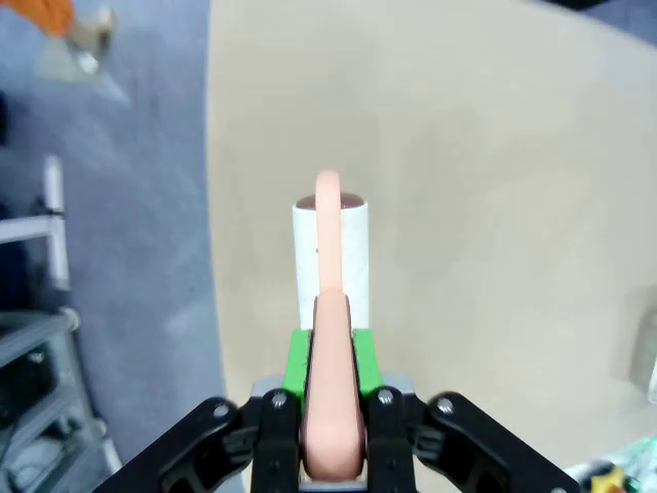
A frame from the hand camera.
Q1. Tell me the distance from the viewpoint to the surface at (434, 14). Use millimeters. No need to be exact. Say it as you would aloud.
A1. three hundred six millimetres

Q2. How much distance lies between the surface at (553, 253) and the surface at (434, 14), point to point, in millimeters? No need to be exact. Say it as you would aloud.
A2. two hundred seventy-four millimetres

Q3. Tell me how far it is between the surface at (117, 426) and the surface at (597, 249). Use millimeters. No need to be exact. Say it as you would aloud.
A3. one thousand six hundred eighty millimetres

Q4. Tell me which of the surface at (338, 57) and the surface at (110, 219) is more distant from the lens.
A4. the surface at (110, 219)

